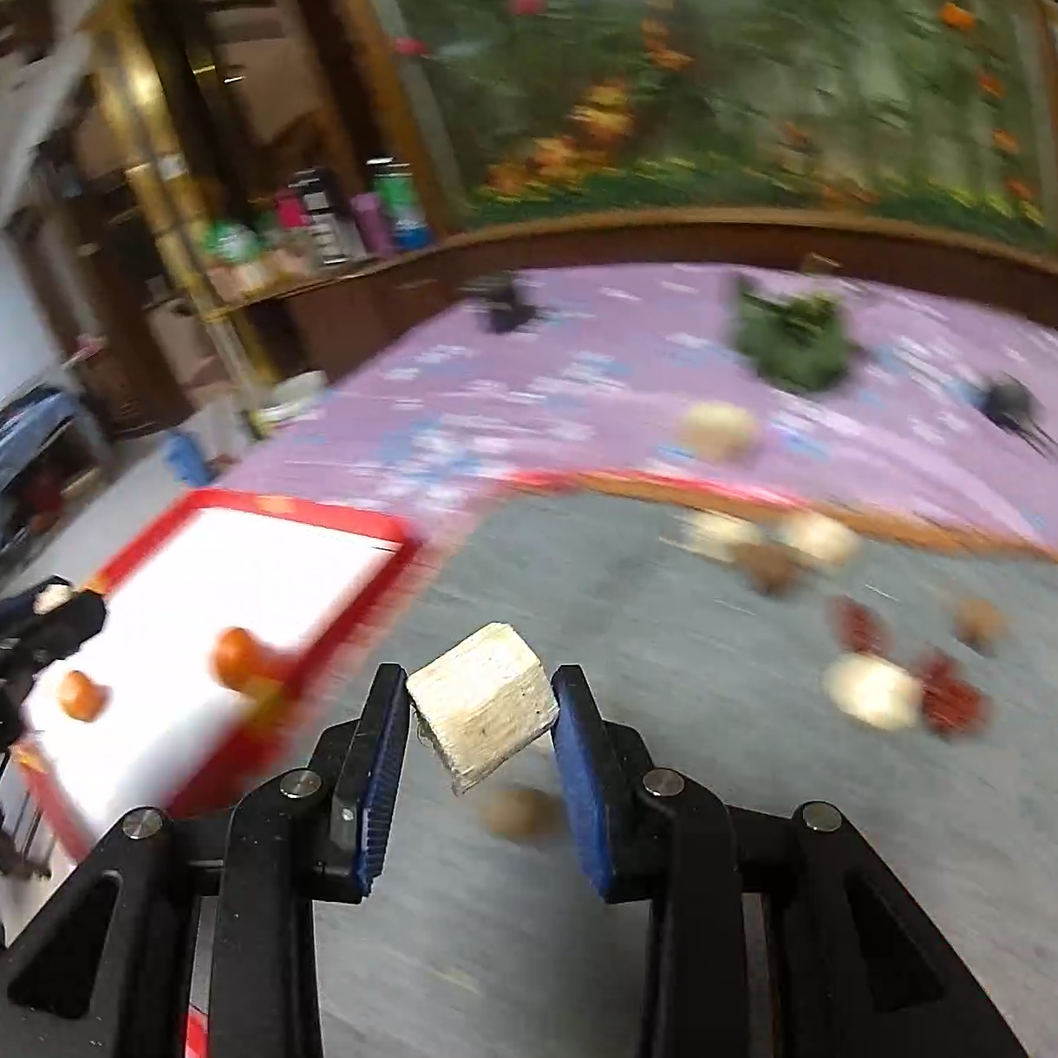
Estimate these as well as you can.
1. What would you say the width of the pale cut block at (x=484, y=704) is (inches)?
1.1 inches.
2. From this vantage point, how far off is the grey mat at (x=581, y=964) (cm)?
13.6 centimeters.
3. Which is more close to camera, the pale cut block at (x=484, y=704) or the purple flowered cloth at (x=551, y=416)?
The pale cut block.
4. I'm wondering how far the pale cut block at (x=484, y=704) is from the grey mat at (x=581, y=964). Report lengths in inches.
4.5 inches.
